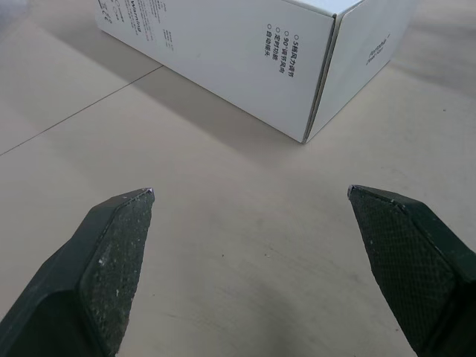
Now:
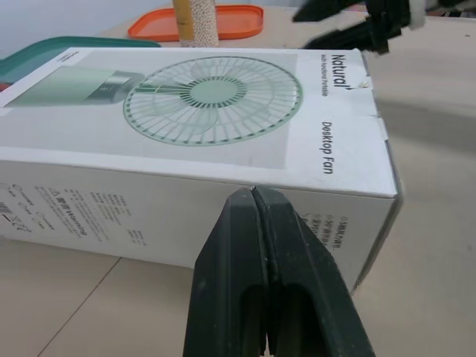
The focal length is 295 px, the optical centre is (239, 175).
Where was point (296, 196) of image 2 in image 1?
out of view
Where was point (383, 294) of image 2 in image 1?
[352, 118]
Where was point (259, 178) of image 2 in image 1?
out of view
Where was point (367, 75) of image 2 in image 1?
out of view
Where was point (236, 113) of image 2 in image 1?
out of view
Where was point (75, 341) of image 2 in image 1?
[121, 102]
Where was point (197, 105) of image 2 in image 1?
out of view
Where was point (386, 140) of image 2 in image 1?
out of view
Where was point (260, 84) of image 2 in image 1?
out of view
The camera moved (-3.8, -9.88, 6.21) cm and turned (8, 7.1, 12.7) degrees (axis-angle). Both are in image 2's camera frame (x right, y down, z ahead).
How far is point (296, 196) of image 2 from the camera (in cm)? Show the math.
In image 1: out of view, so can't triangulate
Estimated depth ~ 12.4 cm
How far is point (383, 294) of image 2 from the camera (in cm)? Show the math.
In image 1: (352, 118)
Lens distortion: small
With the camera's turn undone = (352, 118) rotated by (-8, -7.1, -12.7) degrees = (300, 143)
Disparity in y = 143 - 294 = -151 px
Pixels from centre = 143 - 175 = -32 px
Depth = (focal length * move down - pixels from centre * move ahead) / disparity = (295 * (-9.88) - (-32) * 6.21) / (-151) = (-2914.6 - (-198.72)) / (-151) = -2715.88 / (-151) = 18.0 cm
